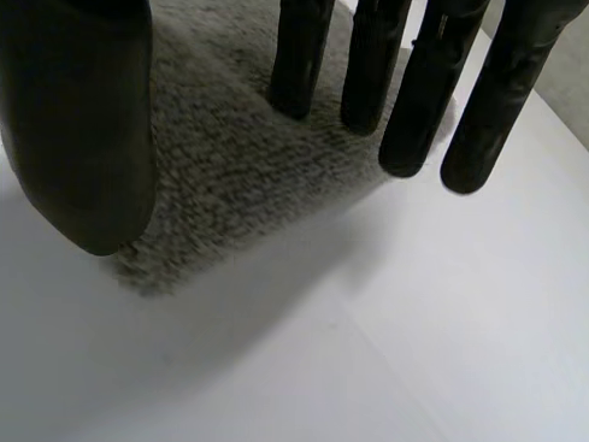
depth reading for the point at [302, 308]	6.4 inches
farther one between the point at [213, 300] and the point at [363, 206]	the point at [363, 206]
depth reading for the point at [290, 229]	7.0 inches
3D dist the point at [486, 432] to the point at [363, 206]	4.1 inches
which nearer the point at [486, 432] or the point at [51, 370]	the point at [51, 370]
